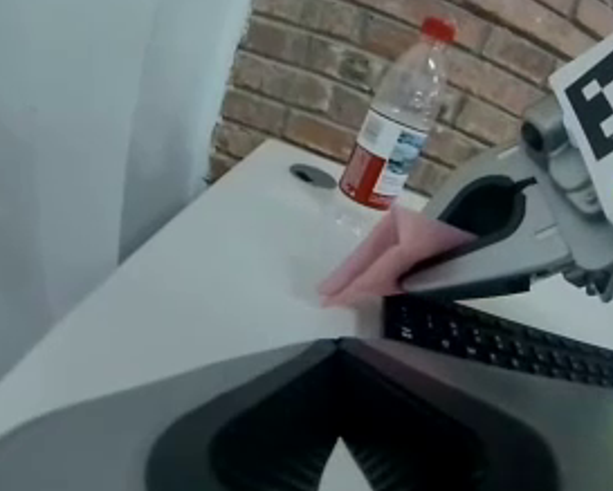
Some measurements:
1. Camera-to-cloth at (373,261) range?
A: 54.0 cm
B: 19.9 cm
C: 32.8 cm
B
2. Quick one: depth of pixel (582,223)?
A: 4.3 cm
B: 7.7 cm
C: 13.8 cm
C
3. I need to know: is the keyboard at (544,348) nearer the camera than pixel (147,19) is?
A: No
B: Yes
B
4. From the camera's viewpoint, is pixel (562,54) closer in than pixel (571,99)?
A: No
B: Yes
A
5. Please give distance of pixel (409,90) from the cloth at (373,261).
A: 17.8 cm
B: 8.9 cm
A
